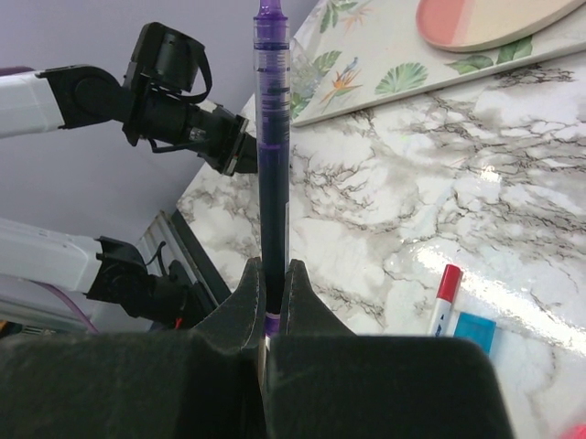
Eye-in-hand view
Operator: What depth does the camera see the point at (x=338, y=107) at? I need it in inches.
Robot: 19.9 in
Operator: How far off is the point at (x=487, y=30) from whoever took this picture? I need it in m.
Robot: 0.370 m
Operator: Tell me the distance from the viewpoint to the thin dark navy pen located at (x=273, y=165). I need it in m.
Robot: 0.106 m
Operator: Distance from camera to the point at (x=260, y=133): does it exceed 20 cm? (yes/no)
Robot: no
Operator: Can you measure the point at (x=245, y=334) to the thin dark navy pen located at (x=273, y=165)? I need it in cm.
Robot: 5.1 cm
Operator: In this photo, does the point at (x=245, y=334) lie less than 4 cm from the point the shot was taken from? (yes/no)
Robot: no
